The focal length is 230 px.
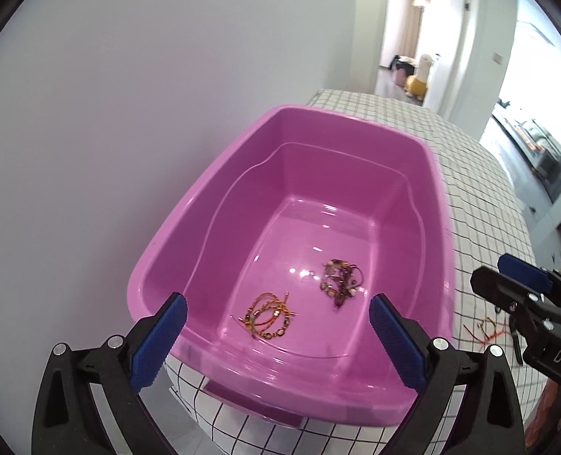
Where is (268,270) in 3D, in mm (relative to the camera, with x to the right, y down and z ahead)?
(-19, 67, 353)

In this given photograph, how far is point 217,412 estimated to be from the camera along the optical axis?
225 mm

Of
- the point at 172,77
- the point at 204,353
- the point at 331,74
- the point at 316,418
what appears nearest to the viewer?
the point at 316,418

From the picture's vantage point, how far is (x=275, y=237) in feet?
1.28

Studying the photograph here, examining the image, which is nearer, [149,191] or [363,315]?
[149,191]

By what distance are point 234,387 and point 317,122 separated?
346 millimetres

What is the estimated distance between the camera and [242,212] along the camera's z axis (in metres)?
0.30

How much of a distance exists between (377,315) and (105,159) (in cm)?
23.8

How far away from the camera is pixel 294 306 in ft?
1.05

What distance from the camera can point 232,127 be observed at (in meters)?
0.35

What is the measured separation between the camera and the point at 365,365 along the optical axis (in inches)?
8.84

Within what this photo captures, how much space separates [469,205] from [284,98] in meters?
0.57

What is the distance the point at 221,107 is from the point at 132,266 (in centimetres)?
24.9

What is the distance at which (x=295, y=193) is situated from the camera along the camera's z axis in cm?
43.9

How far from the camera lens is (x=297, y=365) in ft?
0.88

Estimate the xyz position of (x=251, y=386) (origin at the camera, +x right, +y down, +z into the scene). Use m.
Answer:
(-0.017, 0.094, 0.111)

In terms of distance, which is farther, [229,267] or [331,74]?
[331,74]

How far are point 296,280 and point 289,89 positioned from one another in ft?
1.57

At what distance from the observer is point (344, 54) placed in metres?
1.14

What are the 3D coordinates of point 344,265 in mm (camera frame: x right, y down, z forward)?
(102, 60, 353)

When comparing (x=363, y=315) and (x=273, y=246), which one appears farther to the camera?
(x=273, y=246)

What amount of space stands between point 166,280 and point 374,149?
1.077ft

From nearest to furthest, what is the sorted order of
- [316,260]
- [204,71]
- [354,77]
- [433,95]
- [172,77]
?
1. [172,77]
2. [204,71]
3. [316,260]
4. [354,77]
5. [433,95]
